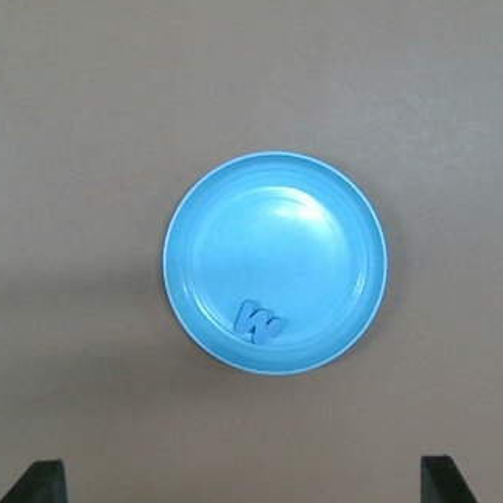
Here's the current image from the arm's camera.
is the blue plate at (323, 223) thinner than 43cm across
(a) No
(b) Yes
(b)

